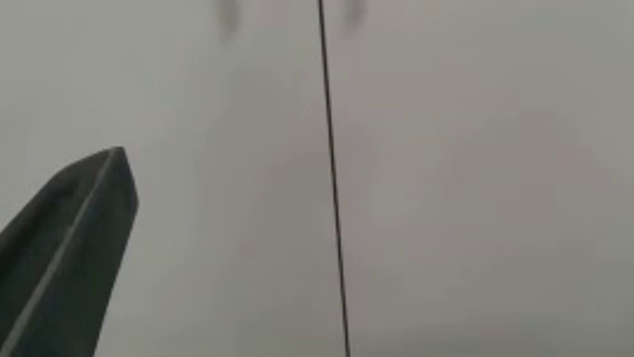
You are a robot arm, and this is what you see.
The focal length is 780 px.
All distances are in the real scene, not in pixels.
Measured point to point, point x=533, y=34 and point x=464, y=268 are 8 in apart.
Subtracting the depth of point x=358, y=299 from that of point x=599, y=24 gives -5 in.
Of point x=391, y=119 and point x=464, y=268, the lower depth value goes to point x=391, y=119.
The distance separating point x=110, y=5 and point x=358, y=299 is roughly 12 in.
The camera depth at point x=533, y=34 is 20 in.
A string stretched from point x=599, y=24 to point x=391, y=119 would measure 6 in.
